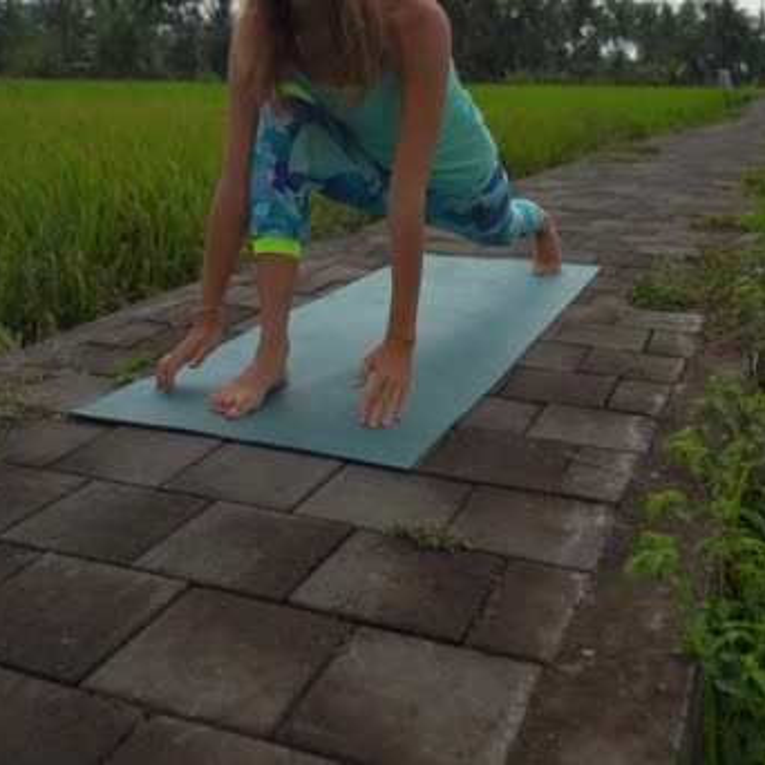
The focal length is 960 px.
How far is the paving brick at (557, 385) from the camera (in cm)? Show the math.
Endpoints: (504, 381), (611, 391)
True size ≈ 21.7 cm
Size in pixels = sqrt((611 - 504)^2 + (391 - 381)^2) = 107 px
Depth = focal length * true size / size in pixels = 960 * 21.7 / 107 = 194.7 cm
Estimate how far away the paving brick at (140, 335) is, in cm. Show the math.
Endpoints: (87, 340), (183, 326)
True size ≈ 23.8 cm
Size in pixels = sqrt((183 - 87)^2 + (340 - 326)^2) = 97 px
Depth = focal length * true size / size in pixels = 960 * 23.8 / 97 = 235.5 cm
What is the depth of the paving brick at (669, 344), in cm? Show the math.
Endpoints: (648, 341), (694, 347)
True size ≈ 10.9 cm
Size in pixels = sqrt((694 - 648)^2 + (347 - 341)^2) = 46 px
Depth = focal length * true size / size in pixels = 960 * 10.9 / 46 = 227.5 cm
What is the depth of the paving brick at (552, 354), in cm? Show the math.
Endpoints: (519, 363), (586, 350)
True size ≈ 15.3 cm
Size in pixels = sqrt((586 - 519)^2 + (363 - 350)^2) = 68 px
Depth = focal length * true size / size in pixels = 960 * 15.3 / 68 = 216.0 cm
